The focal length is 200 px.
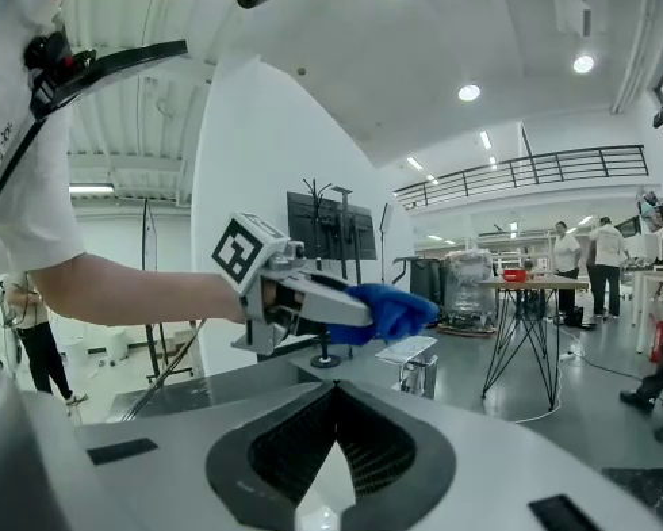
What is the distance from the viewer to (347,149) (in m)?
2.811

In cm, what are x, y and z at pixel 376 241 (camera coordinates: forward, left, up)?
(296.6, -66.8, 35.4)

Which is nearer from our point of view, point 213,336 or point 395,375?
point 213,336

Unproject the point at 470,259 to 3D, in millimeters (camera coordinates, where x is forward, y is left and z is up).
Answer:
(2100, -1609, 92)

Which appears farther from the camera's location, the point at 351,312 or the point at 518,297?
the point at 518,297

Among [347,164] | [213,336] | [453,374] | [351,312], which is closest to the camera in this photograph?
[351,312]

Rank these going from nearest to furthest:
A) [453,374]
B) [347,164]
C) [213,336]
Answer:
[213,336]
[453,374]
[347,164]

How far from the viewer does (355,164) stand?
290.2 cm

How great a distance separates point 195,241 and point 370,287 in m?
0.844

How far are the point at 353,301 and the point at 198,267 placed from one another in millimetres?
822

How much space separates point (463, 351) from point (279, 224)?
2.168 metres

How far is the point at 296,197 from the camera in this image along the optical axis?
76.89 inches

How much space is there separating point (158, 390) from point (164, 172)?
2.983 m

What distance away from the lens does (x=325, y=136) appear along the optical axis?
2.510 meters

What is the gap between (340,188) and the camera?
2169 millimetres

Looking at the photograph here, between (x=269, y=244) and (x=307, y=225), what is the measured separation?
1.848m

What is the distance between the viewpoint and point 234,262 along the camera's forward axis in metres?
0.195

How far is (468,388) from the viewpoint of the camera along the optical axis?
1.096m

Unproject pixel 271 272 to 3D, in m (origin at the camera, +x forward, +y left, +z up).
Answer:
(0.200, 0.060, -0.007)

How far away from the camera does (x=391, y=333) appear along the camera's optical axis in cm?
18.6

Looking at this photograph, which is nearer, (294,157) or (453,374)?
(453,374)

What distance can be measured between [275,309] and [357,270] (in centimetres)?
200.2

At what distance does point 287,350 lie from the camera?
2.055 meters
